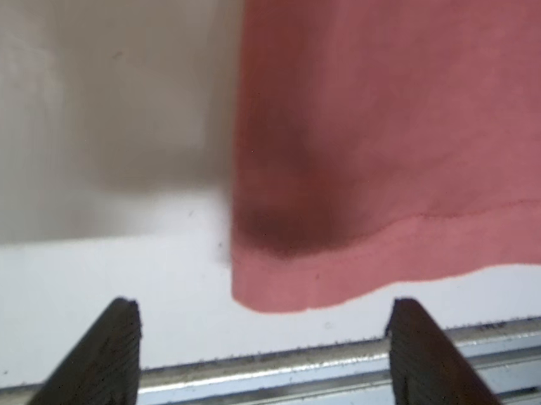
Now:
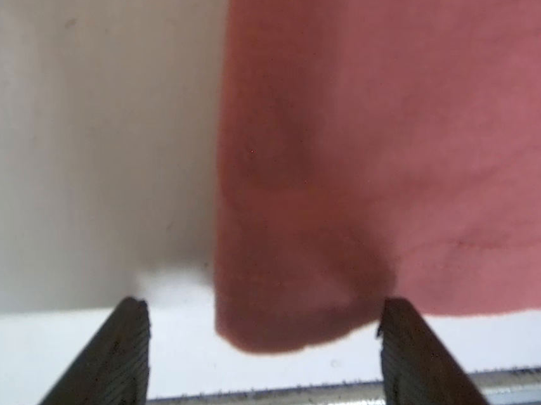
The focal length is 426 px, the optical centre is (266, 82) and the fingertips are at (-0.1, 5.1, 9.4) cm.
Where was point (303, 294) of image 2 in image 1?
[300, 264]
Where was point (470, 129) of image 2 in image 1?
[428, 123]
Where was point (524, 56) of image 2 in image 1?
[465, 65]
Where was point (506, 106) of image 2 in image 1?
[454, 103]
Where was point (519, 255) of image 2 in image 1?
[473, 222]
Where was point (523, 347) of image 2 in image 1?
[486, 302]
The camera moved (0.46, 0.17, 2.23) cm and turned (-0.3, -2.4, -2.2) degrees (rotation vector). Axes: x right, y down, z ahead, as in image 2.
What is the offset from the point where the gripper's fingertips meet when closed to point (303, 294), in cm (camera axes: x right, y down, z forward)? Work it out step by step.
In image 1: (300, 264)
Lens distortion: small
Corrected for the turn = (300, 264) rotated by (0.3, 2.4, 2.2) degrees = (311, 264)
Disparity in y = 264 - 294 = -30 px
Pixels from centre = 264 - 82 = 182 px
Depth = (focal length * move down - pixels from centre * move ahead) / disparity = (426 * 0.17 - 182 * 2.23) / (-30) = (72.42 - 405.86) / (-30) = -333.44 / (-30) = 11.1 cm
Right of the camera: about 0.9 cm
Down from the camera: about 5.2 cm
Offset = (right, down, depth) - fingertips = (0.9, 5.2, 11.1) - (-0.1, 5.1, 9.4) = (1.0, 0.1, 1.7) cm
Between the fingers? maybe
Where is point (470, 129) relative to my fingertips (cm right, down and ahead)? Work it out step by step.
In image 1: (428, 123)
Lens distortion: small
Corrected for the turn = (428, 123) rotated by (0.3, 2.4, 2.2) degrees = (447, 128)
Disparity in x = 447 - 470 = -23 px
Pixels from centre = 447 - 266 = 181 px
Depth = (focal length * move right - pixels from centre * move ahead) / disparity = (426 * 0.46 - 181 * 2.23) / (-23) = (195.96 - 403.63) / (-23) = -207.67 / (-23) = 9.0 cm
Right of the camera = (x - centre x) * depth / focal length = (470 - 266) * 9.0 / 426 = 4.3 cm
Down from the camera = (y - centre y) * depth / focal length = (129 - 82) * 9.0 / 426 = 1.0 cm
Offset = (right, down, depth) - fingertips = (4.3, 1.0, 9.0) - (-0.1, 5.1, 9.4) = (4.4, -4.1, -0.4) cm
Between the fingers? no
